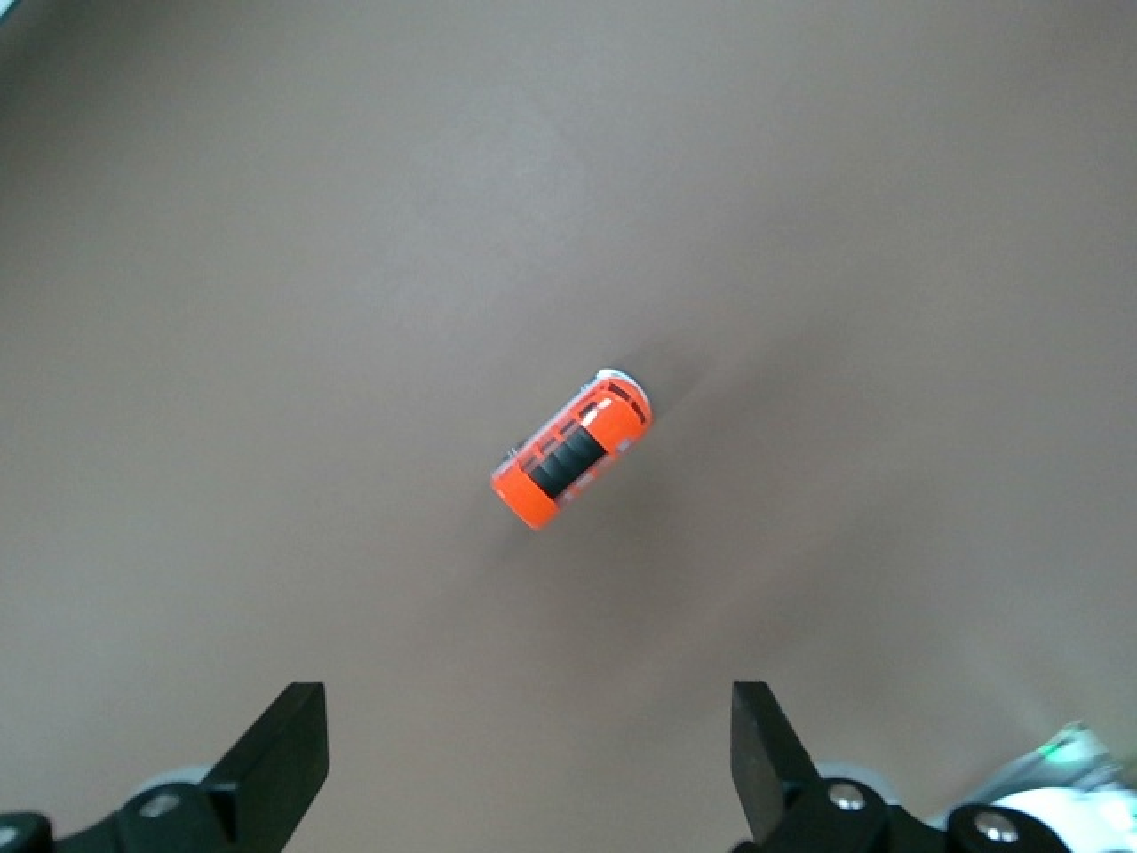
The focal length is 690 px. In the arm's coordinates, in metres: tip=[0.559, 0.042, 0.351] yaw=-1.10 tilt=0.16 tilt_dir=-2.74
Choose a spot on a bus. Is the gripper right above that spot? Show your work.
Bus: pixel (569, 452)
Where the gripper would land: (563, 414)
Offset right in the picture ~ 0.004 m
Offset up in the picture ~ -0.023 m
Picture right, in the arm's axes = (cos(yaw), sin(yaw)) = (cos(-1.10), sin(-1.10)) = (0.454, -0.891)
Picture up, in the arm's axes = (-sin(yaw), cos(yaw)) = (0.891, 0.454)
Move = offset right * picture right + offset up * picture up = 0.004 * (0.454, -0.891) + (-0.023) * (0.891, 0.454) = (-0.019, -0.014) m
New position = tip + move = (0.559, 0.042) + (-0.019, -0.014) = (0.540, 0.028) m
Distance to move = sqrt((-0.019)**2 + (-0.014)**2) = 0.024 m
Lined up (within 0.02 m)? 0.024 >= 0.02, so no
